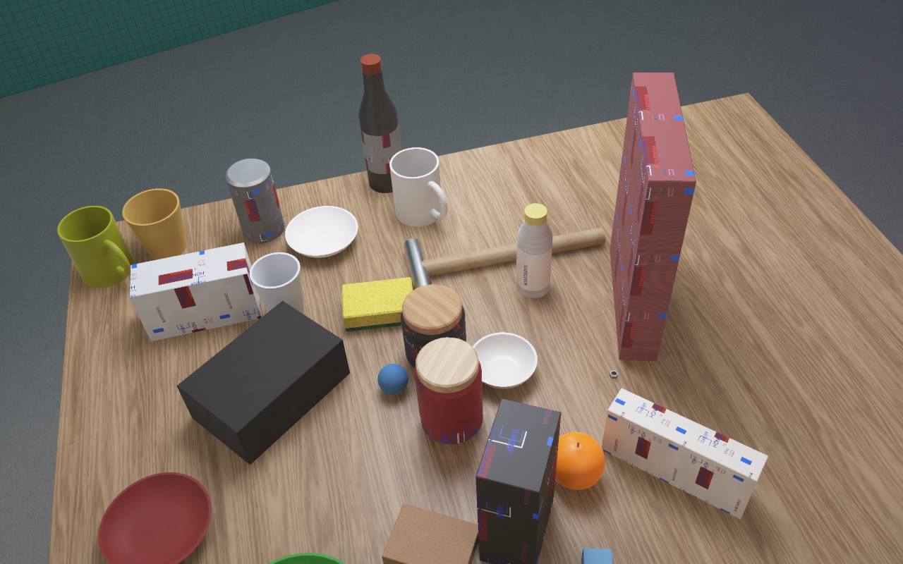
The hammer at (486, 256) is how far from the camera, in cm? No need to be exact.
Answer:
roughly 120cm
Pixel (554, 464) is how far from the camera, in cm? No need to be exact.
Answer:
roughly 86cm
The box at (516, 483) is how far from the camera, in cm? No need to be exact.
Answer:
roughly 77cm
